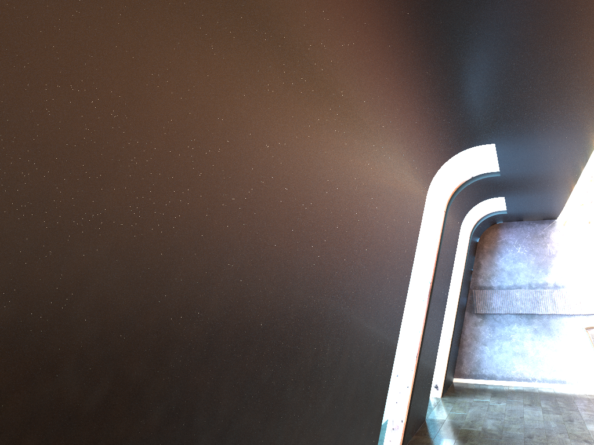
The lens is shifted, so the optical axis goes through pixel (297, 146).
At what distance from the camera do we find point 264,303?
2.09 m

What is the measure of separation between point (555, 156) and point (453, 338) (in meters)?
4.94

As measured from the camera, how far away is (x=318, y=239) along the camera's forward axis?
2513mm

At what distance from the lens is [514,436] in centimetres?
625

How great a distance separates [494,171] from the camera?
606 cm

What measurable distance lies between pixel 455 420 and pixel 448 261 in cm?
228

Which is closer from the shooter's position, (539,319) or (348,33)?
(348,33)

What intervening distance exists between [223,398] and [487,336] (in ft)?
30.9

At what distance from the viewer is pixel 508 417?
282 inches

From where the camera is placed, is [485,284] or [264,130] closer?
[264,130]

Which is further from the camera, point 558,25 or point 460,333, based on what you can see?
point 460,333

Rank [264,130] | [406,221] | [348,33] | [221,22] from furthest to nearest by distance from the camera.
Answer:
1. [406,221]
2. [348,33]
3. [264,130]
4. [221,22]

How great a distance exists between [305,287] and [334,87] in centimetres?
97

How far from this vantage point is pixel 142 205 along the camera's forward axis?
1.36m

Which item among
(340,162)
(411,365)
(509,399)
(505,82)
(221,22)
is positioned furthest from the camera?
(509,399)

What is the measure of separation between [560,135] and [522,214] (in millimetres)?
5172

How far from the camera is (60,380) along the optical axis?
46.9 inches

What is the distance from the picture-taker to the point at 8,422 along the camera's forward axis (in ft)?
3.55

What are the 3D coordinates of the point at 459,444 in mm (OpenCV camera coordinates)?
(1881, 3466, 5902)

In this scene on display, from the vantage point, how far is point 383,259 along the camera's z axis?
3.70 m

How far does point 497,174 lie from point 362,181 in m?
3.63

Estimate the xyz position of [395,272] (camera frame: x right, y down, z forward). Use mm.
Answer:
(803, 1027, 4131)

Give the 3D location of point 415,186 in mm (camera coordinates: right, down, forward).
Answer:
(1011, 346, 4335)
